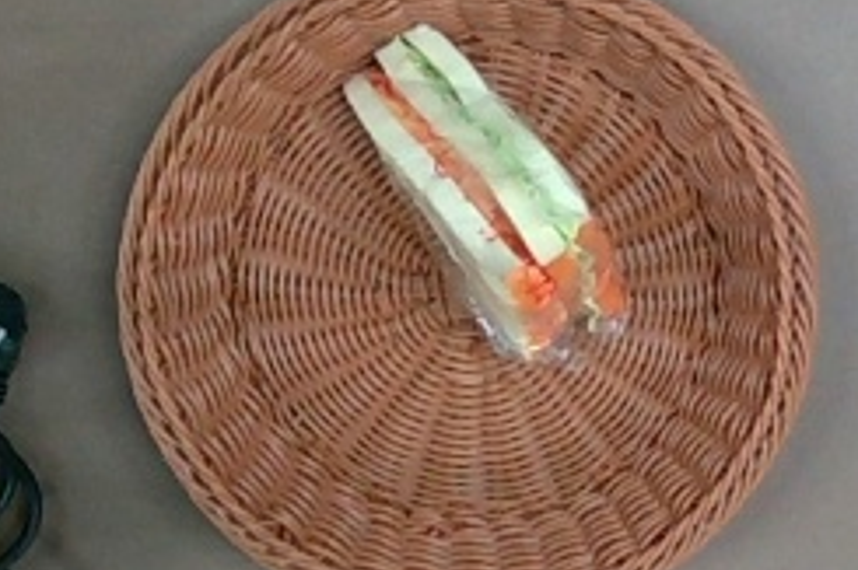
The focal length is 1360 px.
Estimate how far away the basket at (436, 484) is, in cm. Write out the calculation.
Actual size ≈ 29.5 cm
Edge pixels: (120, 290), (814, 290)
Apparent size = 814 − 120 = 694 px
Depth = focal length × actual size ÷ apparent size = 1360 × 29.5 ÷ 694 = 57.8 cm
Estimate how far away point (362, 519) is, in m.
0.606
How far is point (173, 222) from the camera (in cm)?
57.4
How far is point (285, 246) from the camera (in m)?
0.600
